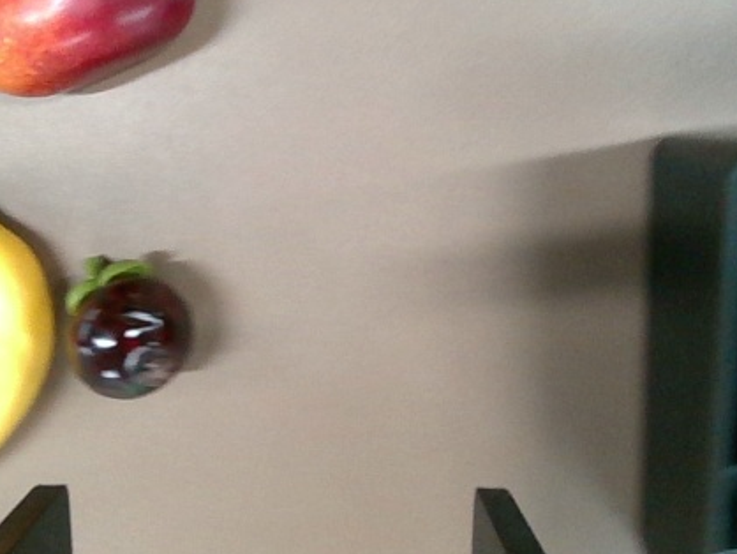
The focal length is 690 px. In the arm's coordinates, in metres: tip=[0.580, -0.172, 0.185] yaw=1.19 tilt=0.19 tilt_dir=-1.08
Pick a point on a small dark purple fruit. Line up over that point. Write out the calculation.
Small dark purple fruit: pixel (127, 336)
Spot straight below the gripper: (340, 299)
Error right in the image ≈ -0.094 m
Error up in the image ≈ -0.005 m
Image right, in the arm's axes = (cos(yaw), sin(yaw)) = (cos(1.19), sin(1.19)) = (0.372, 0.928)
Image up, in the arm's axes = (-sin(yaw), cos(yaw)) = (-0.928, 0.372)
Move = error right × image right + error up × image up = -0.094 × (0.372, 0.928) + (-0.005) × (-0.928, 0.372) = (-0.030, -0.089) m
Goal = tip + move = (0.580, -0.172) + (-0.030, -0.089) = (0.550, -0.261) m
Distance to move = √((-0.030)² + (-0.089)²) = 0.094 m
Already lined up (within 0.02 m)? 0.094 ≥ 0.02, so no
